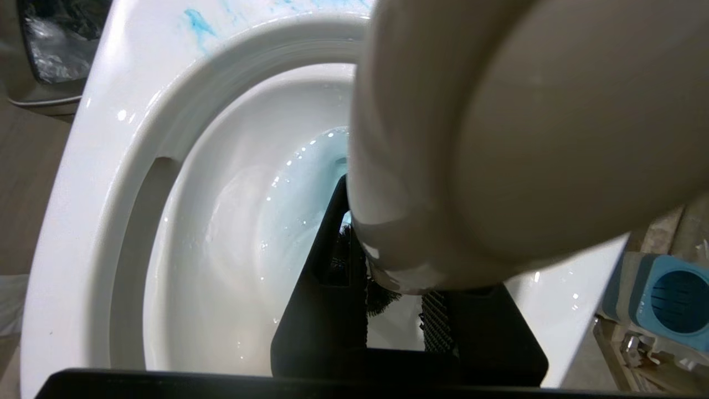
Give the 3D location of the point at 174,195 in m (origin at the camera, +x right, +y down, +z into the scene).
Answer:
(-0.153, -0.003, 0.299)

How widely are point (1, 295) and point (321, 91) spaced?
50.4 centimetres

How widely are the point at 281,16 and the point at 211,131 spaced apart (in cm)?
11.6

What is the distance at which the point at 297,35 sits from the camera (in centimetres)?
25.4

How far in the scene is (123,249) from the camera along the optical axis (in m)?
0.26

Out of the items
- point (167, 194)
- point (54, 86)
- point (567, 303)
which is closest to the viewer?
point (567, 303)

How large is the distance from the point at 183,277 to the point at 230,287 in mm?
53

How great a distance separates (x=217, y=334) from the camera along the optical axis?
0.34 meters

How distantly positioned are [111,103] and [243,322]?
0.23m

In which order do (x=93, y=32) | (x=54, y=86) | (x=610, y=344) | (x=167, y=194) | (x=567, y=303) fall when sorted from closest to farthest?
(x=567, y=303) → (x=167, y=194) → (x=54, y=86) → (x=93, y=32) → (x=610, y=344)

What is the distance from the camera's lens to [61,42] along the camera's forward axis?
424mm

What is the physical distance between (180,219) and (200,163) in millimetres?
52

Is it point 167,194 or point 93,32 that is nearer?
point 167,194

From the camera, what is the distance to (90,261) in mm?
238

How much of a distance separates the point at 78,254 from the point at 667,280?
2.103 ft

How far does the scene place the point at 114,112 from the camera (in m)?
0.24

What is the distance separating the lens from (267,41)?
10.04 inches

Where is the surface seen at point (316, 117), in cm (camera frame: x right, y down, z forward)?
(-3.8, -7.8, 34.4)

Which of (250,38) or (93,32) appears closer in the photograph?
(250,38)

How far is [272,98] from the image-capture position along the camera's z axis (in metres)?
0.31

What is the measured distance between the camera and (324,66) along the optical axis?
0.948 feet

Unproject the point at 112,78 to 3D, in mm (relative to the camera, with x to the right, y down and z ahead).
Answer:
(-169, -84, 245)

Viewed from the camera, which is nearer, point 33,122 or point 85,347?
point 85,347
